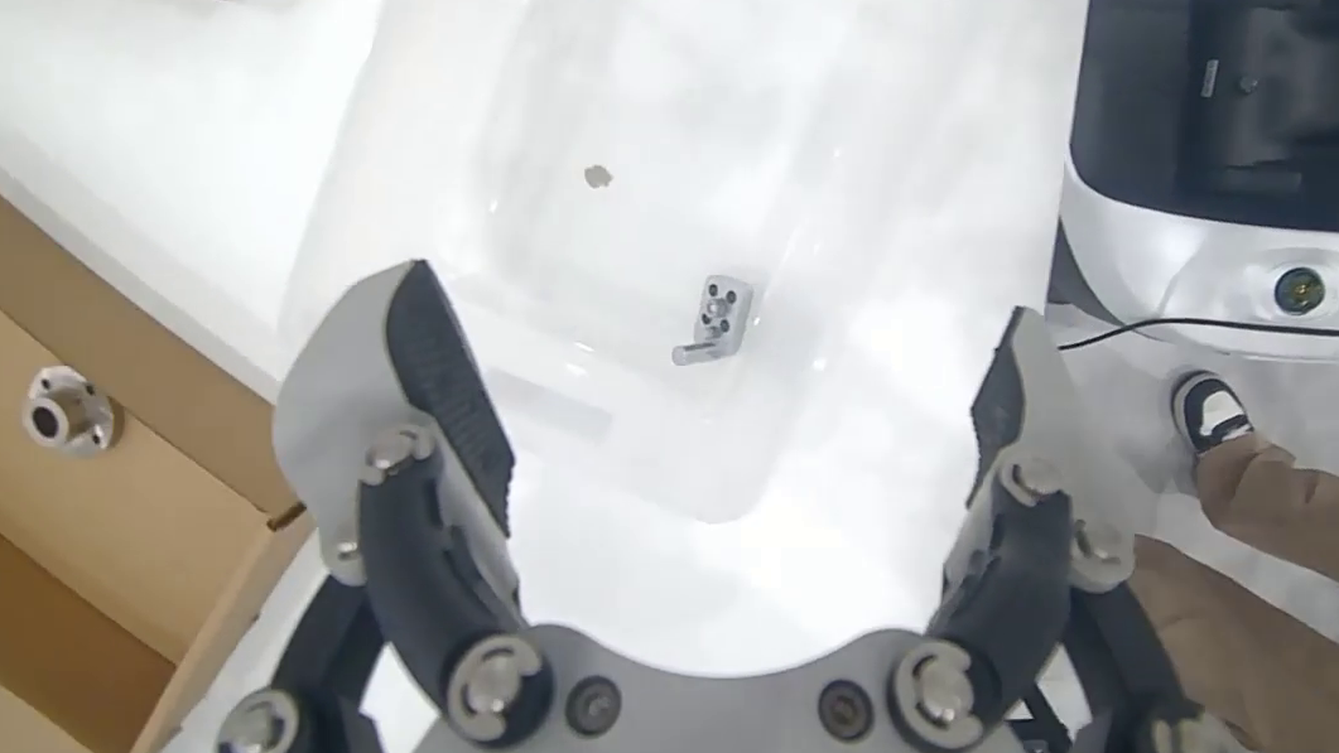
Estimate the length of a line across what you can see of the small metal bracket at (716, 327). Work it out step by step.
Physical size: about 4.7 cm
Edge pixels: (700, 362), (739, 280)
Size in the image = sqrt((739 - 700)^2 + (362 - 280)^2) = 91 px
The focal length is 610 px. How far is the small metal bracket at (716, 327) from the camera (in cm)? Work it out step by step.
Distance from the camera = focal length * physical size / size in the image = 610 * 4.7 / 91 = 31.5 cm
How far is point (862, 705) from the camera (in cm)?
6.0
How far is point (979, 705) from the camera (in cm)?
5.9
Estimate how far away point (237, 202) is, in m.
0.313
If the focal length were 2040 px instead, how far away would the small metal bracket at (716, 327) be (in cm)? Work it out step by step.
Distance from the camera = focal length * physical size / size in the image = 2040 * 4.7 / 91 = 105.4 cm
